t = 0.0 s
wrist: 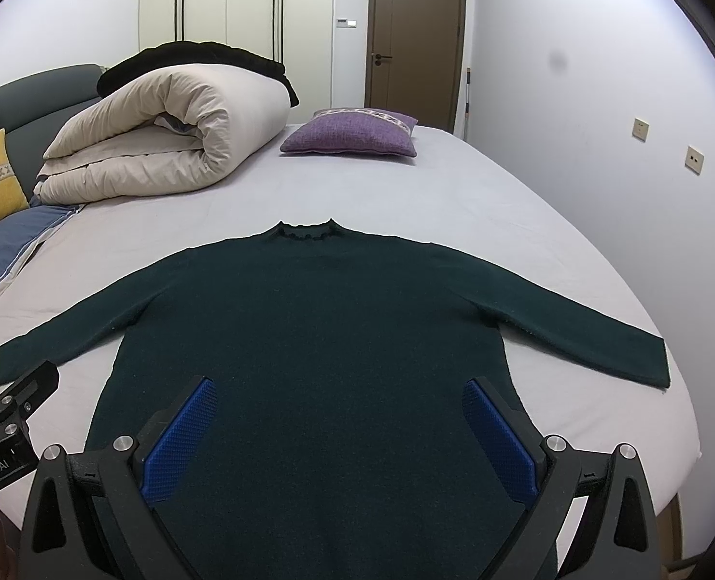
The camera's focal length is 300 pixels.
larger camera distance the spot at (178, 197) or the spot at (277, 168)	The spot at (277, 168)
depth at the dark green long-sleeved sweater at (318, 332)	33.8 cm
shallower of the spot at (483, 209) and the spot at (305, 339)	The spot at (305, 339)
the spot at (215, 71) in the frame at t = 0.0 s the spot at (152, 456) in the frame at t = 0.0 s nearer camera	The spot at (152, 456) in the frame at t = 0.0 s
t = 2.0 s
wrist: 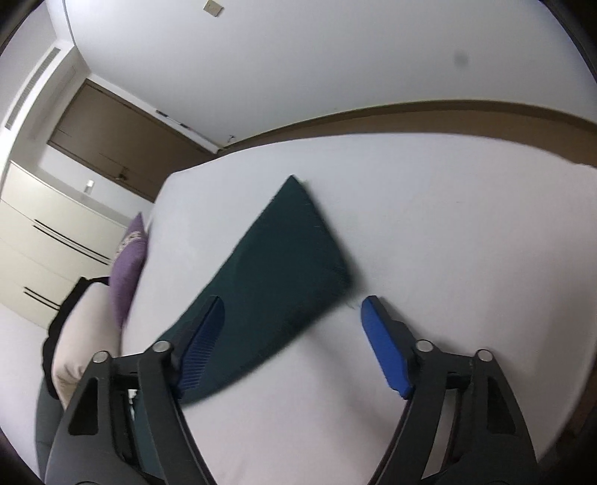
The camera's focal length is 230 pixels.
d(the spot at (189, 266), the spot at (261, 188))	22.5 cm
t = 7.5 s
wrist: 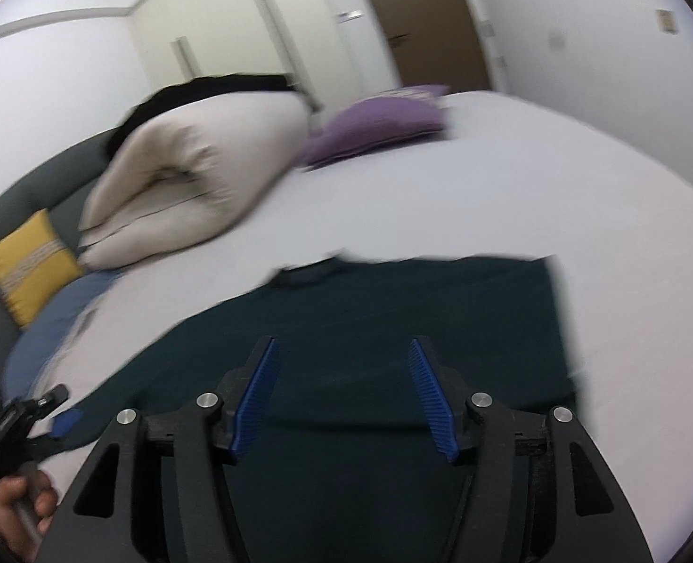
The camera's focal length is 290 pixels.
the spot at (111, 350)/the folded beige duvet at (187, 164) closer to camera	The spot at (111, 350)
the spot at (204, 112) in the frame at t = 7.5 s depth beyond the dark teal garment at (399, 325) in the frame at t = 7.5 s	29.2 cm
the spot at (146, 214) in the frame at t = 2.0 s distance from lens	217.9 cm
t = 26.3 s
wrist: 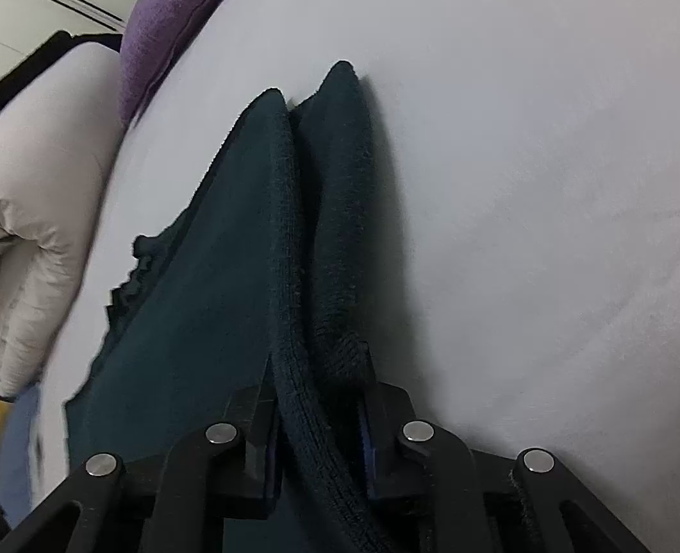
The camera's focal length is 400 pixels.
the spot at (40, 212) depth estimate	47.2 cm
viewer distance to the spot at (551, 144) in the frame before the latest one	44.4 cm
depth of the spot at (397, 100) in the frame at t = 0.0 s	216.5 cm
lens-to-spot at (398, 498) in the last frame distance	6.7 cm
